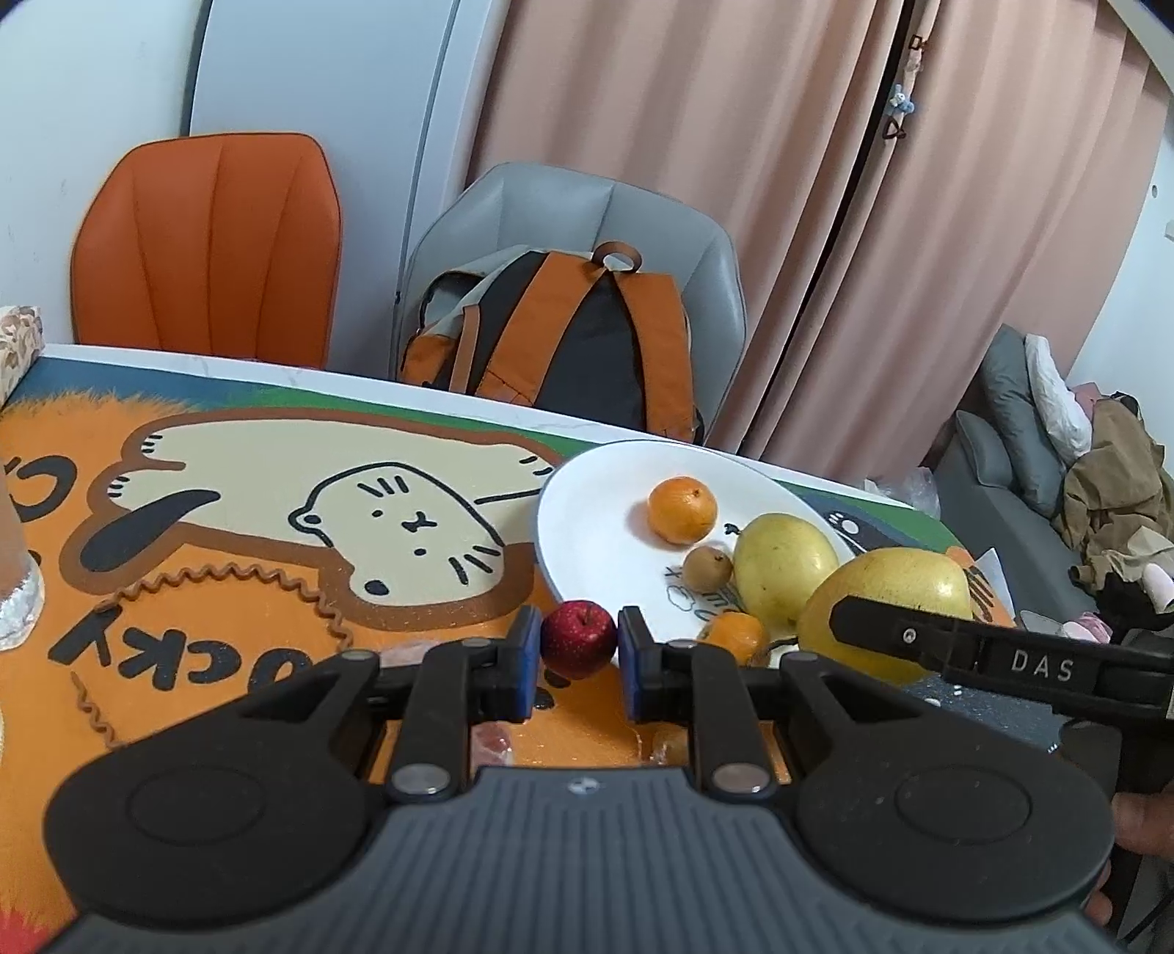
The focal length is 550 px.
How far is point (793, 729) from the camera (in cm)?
8.4
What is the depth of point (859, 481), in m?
1.921
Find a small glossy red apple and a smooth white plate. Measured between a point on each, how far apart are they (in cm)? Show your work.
Small glossy red apple: at (580, 637), depth ≈ 13.7 cm
Smooth white plate: at (596, 548), depth ≈ 31.1 cm
Gap across the image ≈ 1.0 cm
Depth gap = 31.1 - 13.7 = 17.4 cm
Total distance = sqrt(gap across the image^2 + depth gap^2) = sqrt(1.0^2 + 17.4^2) = 17.4 cm
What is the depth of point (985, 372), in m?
1.656
